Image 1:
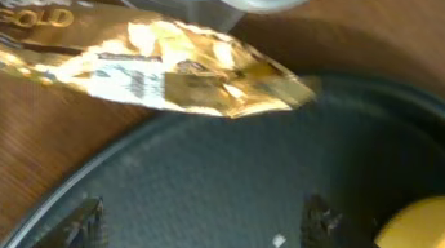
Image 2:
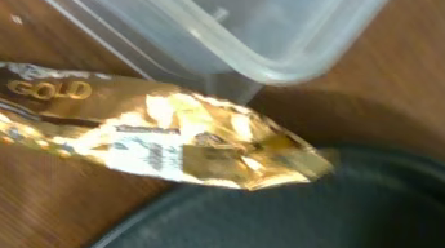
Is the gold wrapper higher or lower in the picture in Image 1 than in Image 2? Higher.
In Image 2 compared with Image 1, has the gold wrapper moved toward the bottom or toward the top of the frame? Toward the bottom.
